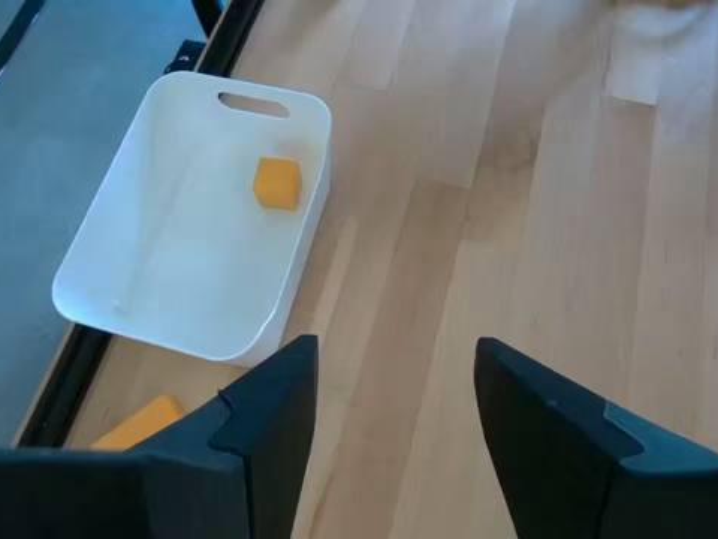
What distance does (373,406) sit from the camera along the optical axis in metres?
0.353

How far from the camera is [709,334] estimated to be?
14.21 inches

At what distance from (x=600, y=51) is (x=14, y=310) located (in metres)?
1.499

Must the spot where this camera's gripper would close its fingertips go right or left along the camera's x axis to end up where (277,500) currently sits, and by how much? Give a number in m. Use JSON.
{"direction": "left", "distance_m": 0.021}

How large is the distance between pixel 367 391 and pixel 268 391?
0.954 feet

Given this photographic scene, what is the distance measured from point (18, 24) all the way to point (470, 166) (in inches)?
79.74

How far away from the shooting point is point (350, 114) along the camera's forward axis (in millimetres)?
448

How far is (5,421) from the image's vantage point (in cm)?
120.2

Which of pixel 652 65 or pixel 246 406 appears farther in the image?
pixel 652 65

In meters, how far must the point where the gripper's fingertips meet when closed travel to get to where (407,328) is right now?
0.266

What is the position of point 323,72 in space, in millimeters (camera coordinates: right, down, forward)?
(-34, -189, 466)

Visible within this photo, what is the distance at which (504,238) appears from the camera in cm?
39.6

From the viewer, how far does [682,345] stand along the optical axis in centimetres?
35.9

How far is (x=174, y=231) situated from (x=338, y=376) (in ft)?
0.612

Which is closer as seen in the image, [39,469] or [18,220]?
[39,469]

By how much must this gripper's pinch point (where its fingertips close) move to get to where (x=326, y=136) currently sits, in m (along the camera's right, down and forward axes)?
(-0.033, -0.116, 0.243)

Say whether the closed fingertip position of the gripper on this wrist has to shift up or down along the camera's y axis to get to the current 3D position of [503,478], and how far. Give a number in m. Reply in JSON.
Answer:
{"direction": "down", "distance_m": 0.019}

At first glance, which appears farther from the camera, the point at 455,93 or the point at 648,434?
the point at 455,93

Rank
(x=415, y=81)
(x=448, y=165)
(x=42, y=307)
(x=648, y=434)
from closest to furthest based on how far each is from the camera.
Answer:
(x=648, y=434), (x=448, y=165), (x=415, y=81), (x=42, y=307)

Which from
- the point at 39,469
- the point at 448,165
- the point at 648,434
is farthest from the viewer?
the point at 448,165

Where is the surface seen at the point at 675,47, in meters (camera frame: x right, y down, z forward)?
(0.299, -0.210, 0.459)

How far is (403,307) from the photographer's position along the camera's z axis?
14.93 inches

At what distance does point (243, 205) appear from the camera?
0.414 metres

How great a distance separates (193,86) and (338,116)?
13.3 centimetres

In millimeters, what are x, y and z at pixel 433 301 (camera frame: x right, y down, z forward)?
(58, 25, 380)

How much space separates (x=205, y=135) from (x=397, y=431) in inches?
11.41

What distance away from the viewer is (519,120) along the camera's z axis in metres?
0.437
